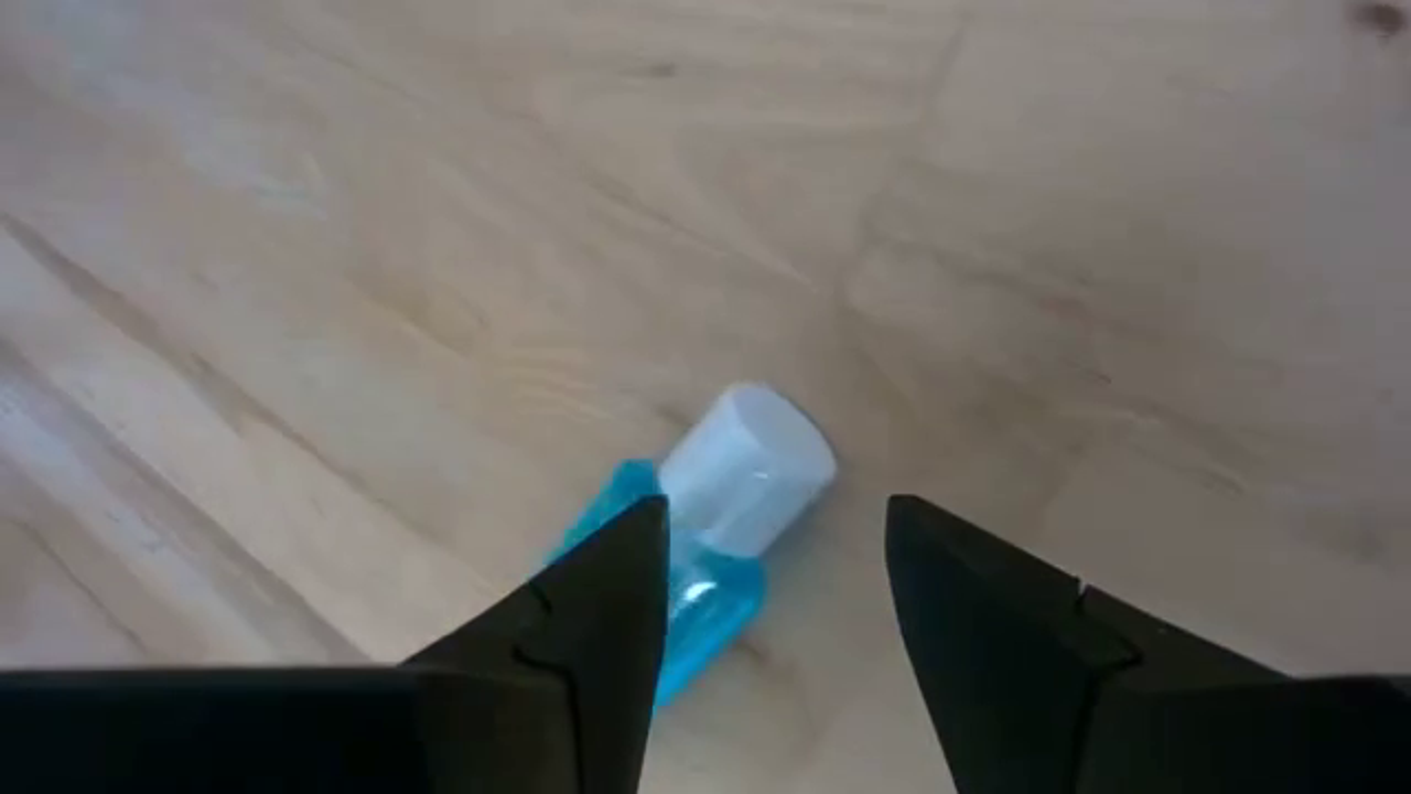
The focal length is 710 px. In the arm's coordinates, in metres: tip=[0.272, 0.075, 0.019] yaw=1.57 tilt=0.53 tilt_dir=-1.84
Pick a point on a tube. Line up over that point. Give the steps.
Tube: pixel (704, 541)
Going straight down, the gripper lands at: (803, 499)
Gap right in the image ≈ -0.014 m
Gap up in the image ≈ -0.008 m
Image right, in the arm's axes = (cos(yaw), sin(yaw)) = (cos(1.57), sin(1.57)) = (0.001, 1.000)
Image up, in the arm's axes = (-sin(yaw), cos(yaw)) = (-1.000, 0.001)
Move = gap right · image right + gap up · image up = -0.014 · (0.001, 1.000) + (-0.008) · (-1.000, 0.001) = (0.008, -0.014) m
Goal = tip + move = (0.272, 0.075) + (0.008, -0.014) = (0.280, 0.061) m
Length of the move = √(0.008² + (-0.014)²) = 0.016 m
Lined up to begin with (within 0.02 m)? 0.016 < 0.02, so yes
